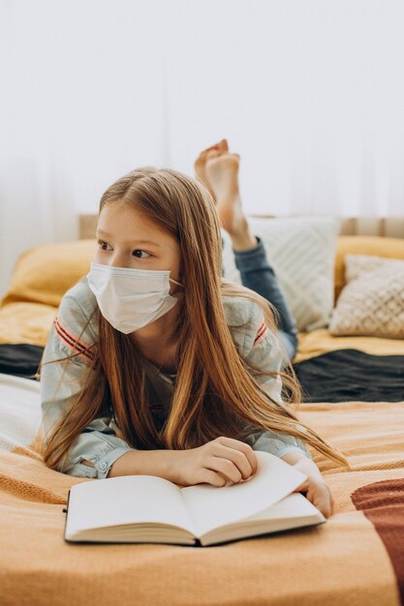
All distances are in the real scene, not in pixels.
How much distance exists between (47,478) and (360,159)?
2032 millimetres

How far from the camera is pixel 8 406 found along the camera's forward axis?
143 cm

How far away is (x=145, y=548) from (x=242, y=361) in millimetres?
465

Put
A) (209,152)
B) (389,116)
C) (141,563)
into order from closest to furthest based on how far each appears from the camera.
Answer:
(141,563)
(209,152)
(389,116)

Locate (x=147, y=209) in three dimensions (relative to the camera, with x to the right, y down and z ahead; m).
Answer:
(-0.08, -0.14, 1.08)

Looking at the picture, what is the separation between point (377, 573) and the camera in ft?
2.46

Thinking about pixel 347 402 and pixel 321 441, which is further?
pixel 347 402

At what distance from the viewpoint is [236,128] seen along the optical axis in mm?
2781

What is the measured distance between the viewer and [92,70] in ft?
9.28

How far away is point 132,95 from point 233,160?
107 cm

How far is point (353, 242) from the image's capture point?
2.58 meters

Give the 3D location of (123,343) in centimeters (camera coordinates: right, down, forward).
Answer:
(-13, 7, 120)

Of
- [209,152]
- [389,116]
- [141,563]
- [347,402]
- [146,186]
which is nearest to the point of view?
[141,563]

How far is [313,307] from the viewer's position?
2.29 metres

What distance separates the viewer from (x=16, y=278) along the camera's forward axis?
2.50 m

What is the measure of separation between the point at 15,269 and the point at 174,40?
1.09m

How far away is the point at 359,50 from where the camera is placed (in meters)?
2.66

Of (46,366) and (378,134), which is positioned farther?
(378,134)

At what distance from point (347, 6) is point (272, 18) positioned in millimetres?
280

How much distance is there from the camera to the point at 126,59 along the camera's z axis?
2799mm

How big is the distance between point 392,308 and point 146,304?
122 cm

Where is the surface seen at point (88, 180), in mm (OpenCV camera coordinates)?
(-468, -506, 2910)

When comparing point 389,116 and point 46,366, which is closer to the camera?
point 46,366
